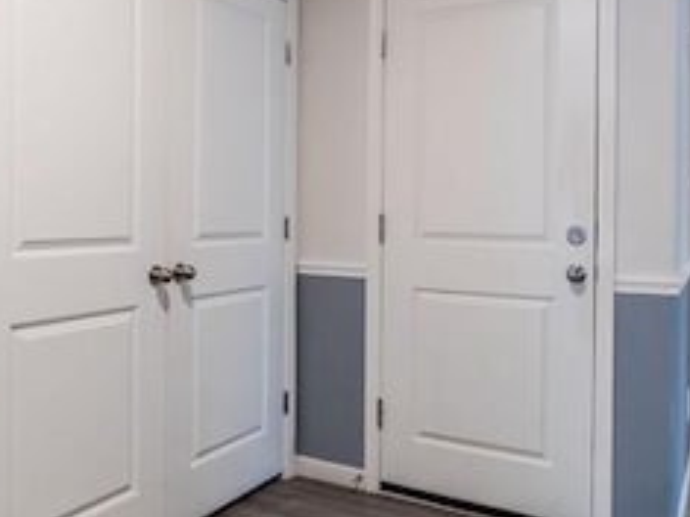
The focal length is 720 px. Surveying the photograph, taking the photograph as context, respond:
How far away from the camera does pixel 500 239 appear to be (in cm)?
273

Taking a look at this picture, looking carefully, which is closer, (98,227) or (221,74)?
(98,227)

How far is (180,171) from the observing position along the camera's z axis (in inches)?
94.3

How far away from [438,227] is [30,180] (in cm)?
154

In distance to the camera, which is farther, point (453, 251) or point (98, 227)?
point (453, 251)

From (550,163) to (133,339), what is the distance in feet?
5.12

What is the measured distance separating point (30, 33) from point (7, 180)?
0.40m

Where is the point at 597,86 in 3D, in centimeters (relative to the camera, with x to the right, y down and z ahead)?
(85, -61, 253)

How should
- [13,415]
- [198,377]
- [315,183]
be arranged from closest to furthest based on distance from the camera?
[13,415]
[198,377]
[315,183]

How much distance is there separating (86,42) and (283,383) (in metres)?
1.61

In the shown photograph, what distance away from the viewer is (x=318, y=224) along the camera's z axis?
3046 mm

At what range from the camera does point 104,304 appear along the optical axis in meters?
2.13

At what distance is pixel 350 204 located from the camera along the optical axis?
2.98 metres

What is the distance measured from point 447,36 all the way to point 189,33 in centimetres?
100

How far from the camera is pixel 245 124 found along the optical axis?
270 cm

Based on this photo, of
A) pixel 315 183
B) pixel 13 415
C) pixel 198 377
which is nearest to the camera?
pixel 13 415

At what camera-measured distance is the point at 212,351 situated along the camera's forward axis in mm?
2619

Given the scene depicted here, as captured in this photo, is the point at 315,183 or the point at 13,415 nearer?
the point at 13,415

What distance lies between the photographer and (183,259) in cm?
244

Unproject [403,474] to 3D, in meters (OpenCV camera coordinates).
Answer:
(0.21, 0.83, 2.94)

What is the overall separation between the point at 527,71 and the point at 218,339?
1.49m

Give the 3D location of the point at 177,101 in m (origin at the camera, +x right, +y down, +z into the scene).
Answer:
(-0.58, -0.54, 2.36)

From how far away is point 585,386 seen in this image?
8.62ft
